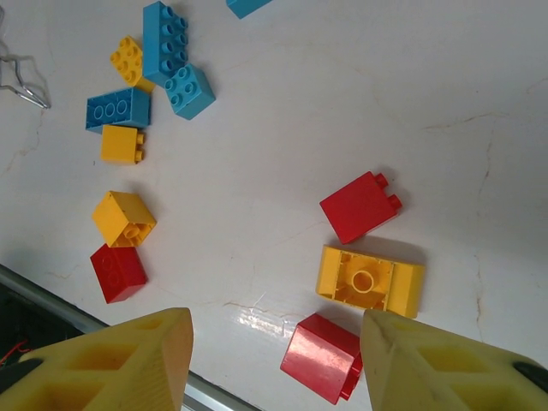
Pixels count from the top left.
Would you say the yellow lego seen at (353, 278) or the yellow brick seen at (126, 59) is closer to the gripper's fingertips?

The yellow lego.

Which is true of the red lego seen at (322, 359) compared with the yellow brick seen at (126, 59): it is farther from the camera, or it is closer to the camera?

Closer.

Is the red lego seen at (322, 359) down or up from the yellow lego seen at (353, 278), going by the image?

Down.

To drag the long blue brick seen at (164, 38) across to the yellow lego seen at (353, 278), does it go up or down in the image?

Down.

